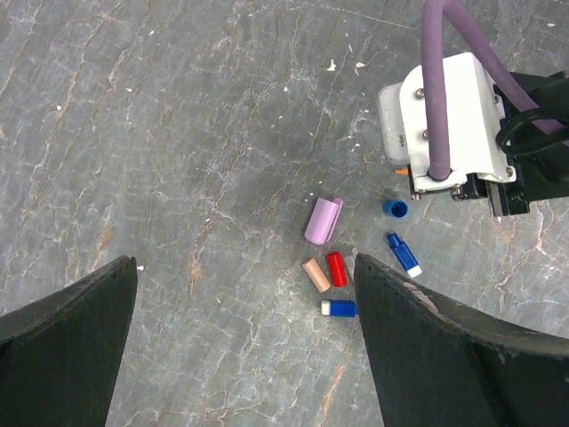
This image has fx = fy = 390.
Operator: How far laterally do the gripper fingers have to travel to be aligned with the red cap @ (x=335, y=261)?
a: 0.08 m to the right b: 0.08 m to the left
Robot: a: 0.08 m to the right
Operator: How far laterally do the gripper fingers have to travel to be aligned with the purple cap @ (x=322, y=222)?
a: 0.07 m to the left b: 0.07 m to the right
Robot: b: 0.07 m to the right
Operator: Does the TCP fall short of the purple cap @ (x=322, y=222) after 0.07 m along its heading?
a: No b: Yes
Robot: b: Yes
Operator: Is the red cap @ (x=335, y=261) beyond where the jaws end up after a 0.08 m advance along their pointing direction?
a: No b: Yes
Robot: b: Yes
